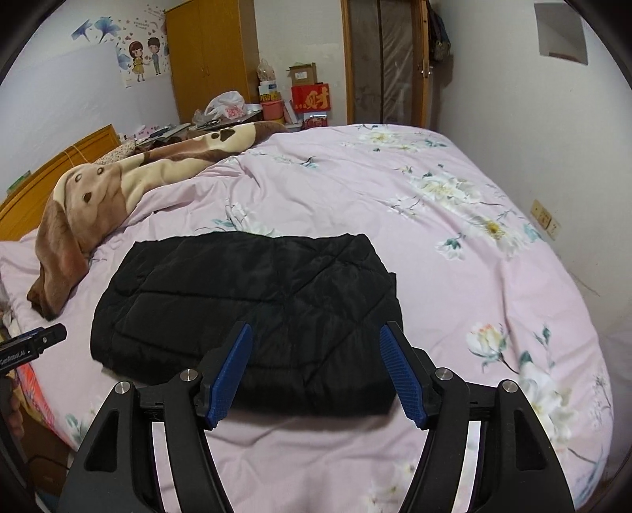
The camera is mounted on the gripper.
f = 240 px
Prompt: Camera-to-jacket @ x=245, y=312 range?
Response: 26.8 cm

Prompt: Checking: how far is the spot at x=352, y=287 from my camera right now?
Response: 28.6 cm

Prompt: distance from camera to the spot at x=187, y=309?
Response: 27.1 cm

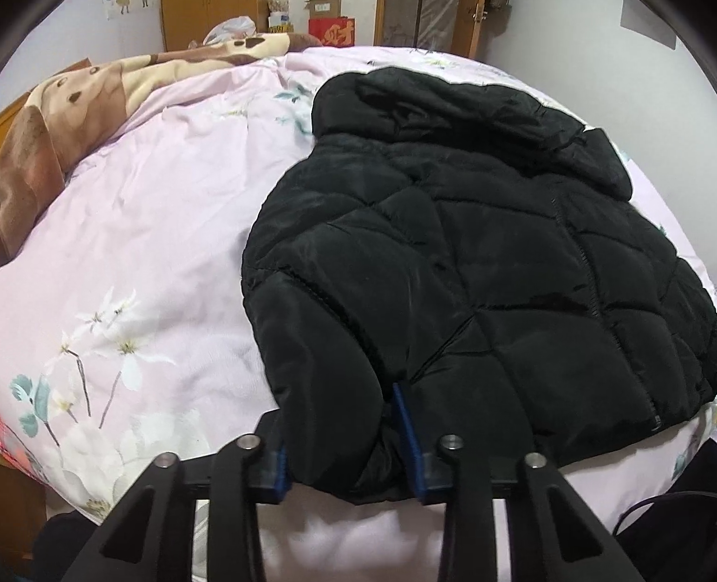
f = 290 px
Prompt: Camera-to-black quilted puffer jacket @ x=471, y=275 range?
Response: 16.5 cm

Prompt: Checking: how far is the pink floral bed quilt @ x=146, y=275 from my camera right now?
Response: 17.9 cm

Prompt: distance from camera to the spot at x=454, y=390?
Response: 12.0 cm

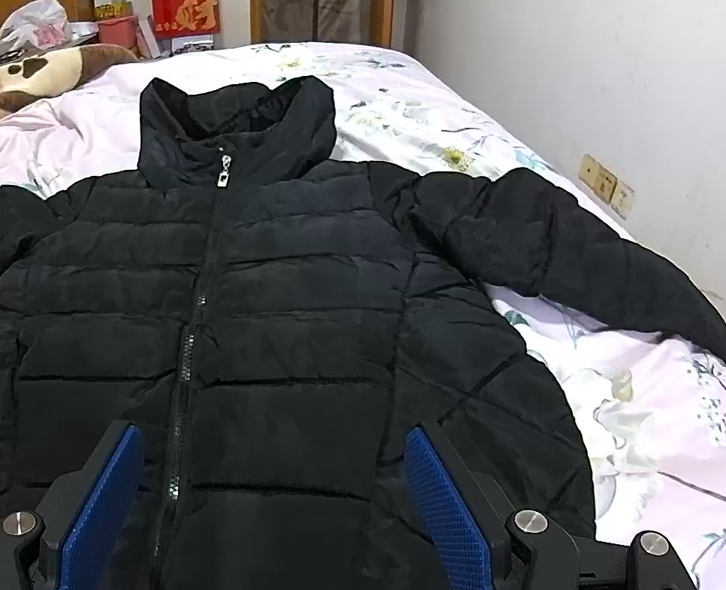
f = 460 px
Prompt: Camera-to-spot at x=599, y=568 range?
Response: 7.0 cm

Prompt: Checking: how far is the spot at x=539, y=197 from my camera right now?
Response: 44.4 cm

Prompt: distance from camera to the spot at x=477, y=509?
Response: 8.2 cm

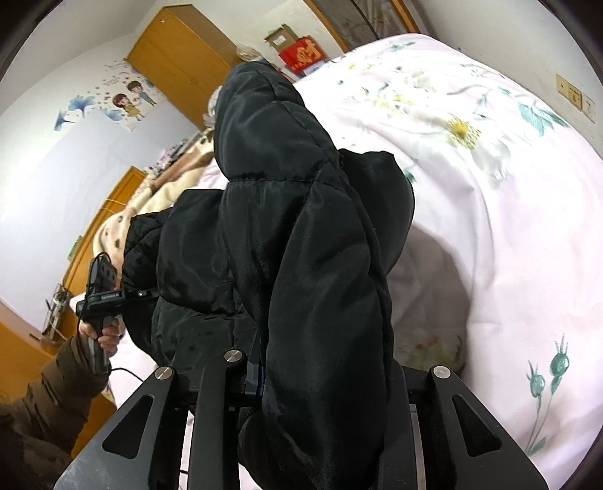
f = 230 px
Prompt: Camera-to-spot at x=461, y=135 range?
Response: 19.3 cm

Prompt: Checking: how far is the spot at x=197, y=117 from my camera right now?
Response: 208.4 cm

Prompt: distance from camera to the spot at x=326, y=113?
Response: 49.6 cm

